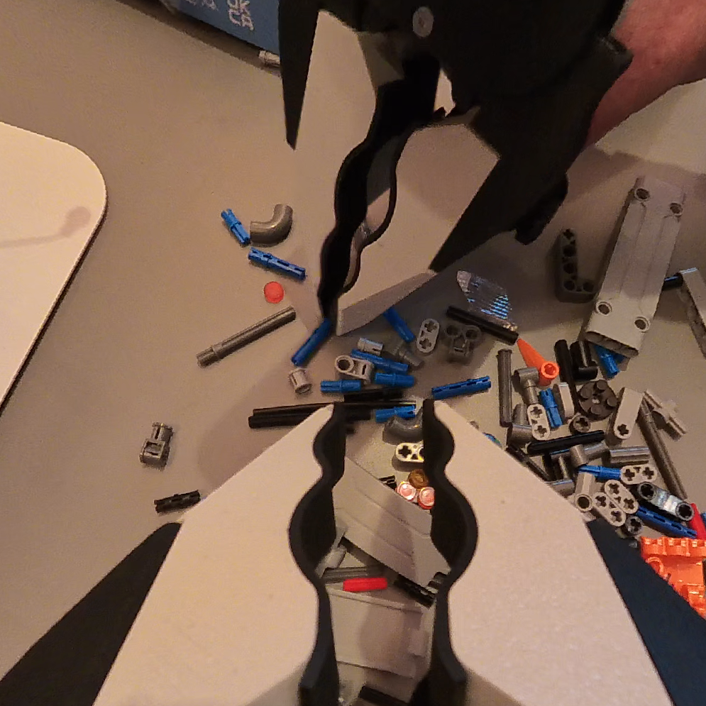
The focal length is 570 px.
Not the pixel distance, the real one: how far is the spot at pixel (331, 563) from the spot at pixel (301, 257)?
Answer: Approx. 130 mm.
Distance of the spot at pixel (331, 563) from the lens?
Answer: Approx. 193 mm.
What depth does the camera see the spot at pixel (678, 223) at?
Answer: Approx. 259 mm.
Tell me the distance from the viewpoint to the spot at pixel (301, 257).
Answer: Approx. 258 mm.
does the spot at pixel (199, 507) exceed 40 mm in distance from the camera
Reply YES or NO.
Answer: YES.
Of the spot at pixel (77, 17) and the spot at pixel (661, 274), which lies nearer to the camera?
Answer: The spot at pixel (661, 274).
Could you tell me how far apart the spot at pixel (77, 17) and the spot at pixel (678, 223) really are?
Answer: Approx. 290 mm.
Find the depth of the spot at pixel (611, 312).
Answer: Approx. 233 mm.
